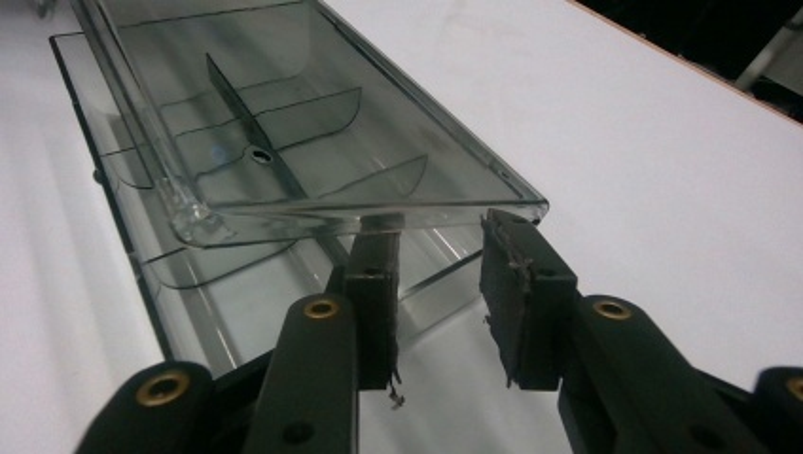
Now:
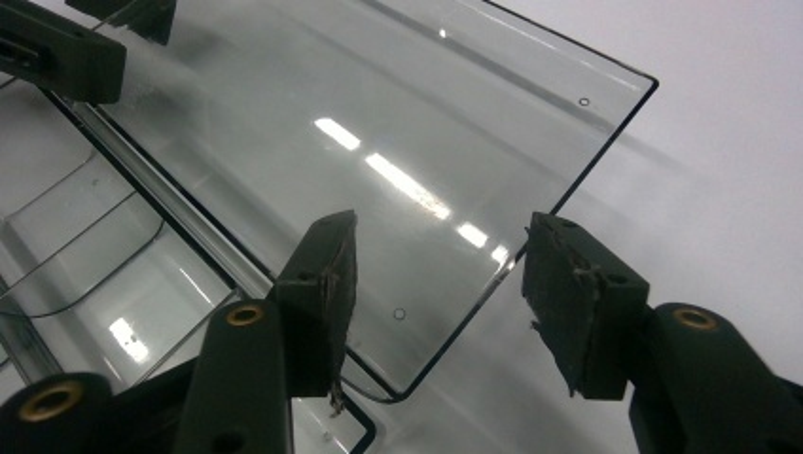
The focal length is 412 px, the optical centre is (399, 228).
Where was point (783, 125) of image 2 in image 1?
[769, 205]
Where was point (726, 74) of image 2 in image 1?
[734, 168]
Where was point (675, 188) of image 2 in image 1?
[698, 215]
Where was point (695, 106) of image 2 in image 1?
[714, 179]
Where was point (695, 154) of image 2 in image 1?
[712, 202]
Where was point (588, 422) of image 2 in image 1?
hidden
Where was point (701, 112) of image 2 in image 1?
[717, 183]
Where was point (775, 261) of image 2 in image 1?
[760, 272]
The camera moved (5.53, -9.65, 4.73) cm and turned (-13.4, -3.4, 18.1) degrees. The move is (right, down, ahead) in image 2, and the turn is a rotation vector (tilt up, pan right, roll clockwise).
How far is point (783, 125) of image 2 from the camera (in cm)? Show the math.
In image 1: (769, 205)
Lens distortion: small
Without the rotation = (769, 205) rotated by (13.4, 3.4, -18.1) degrees = (802, -35)
Shift in y = -35 − 125 = -160 px
Pixels from centre = -35 − 228 = -263 px
Depth = (focal length × move down − pixels from centre × move ahead) / shift = (412 × (-9.65) − (-263) × 4.73) / (-160) = (-3975.8 − (-1243.99)) / (-160) = -2731.81 / (-160) = 17.1 cm
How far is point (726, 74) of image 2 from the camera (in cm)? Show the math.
In image 1: (734, 168)
Lens distortion: small
Without the rotation = (734, 168) rotated by (13.4, 3.4, -18.1) degrees = (756, -66)
Shift in y = -66 − 74 = -140 px
Pixels from centre = -66 − 228 = -294 px
Depth = (focal length × move down − pixels from centre × move ahead) / shift = (412 × (-9.65) − (-294) × 4.73) / (-140) = (-3975.8 − (-1390.62)) / (-140) = -2585.18 / (-140) = 18.5 cm
